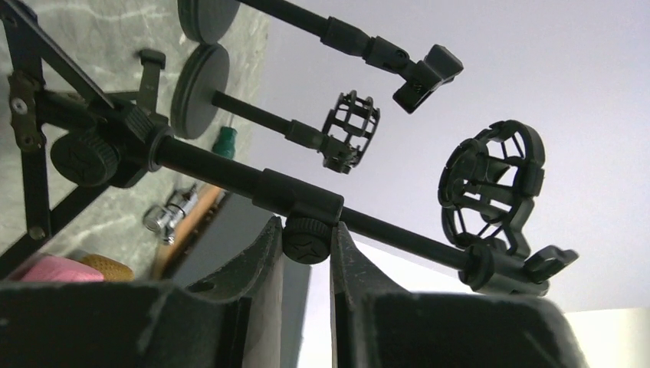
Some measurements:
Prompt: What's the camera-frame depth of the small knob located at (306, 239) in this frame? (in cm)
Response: 13 centimetres.

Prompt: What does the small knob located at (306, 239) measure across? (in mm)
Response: 17 millimetres.

